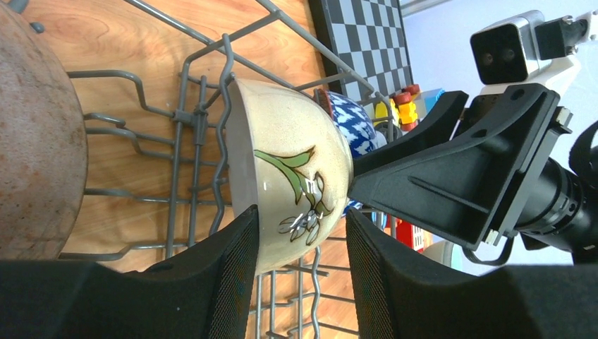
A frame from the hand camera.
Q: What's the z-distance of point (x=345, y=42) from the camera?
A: About 388 millimeters from the camera.
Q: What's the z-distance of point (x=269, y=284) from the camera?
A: About 273 millimeters from the camera.
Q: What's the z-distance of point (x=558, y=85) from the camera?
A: About 191 millimeters from the camera.
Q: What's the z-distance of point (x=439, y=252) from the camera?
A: About 561 millimeters from the camera.
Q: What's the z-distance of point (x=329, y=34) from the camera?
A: About 359 millimeters from the camera.
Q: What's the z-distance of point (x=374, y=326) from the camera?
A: About 82 millimeters from the camera.
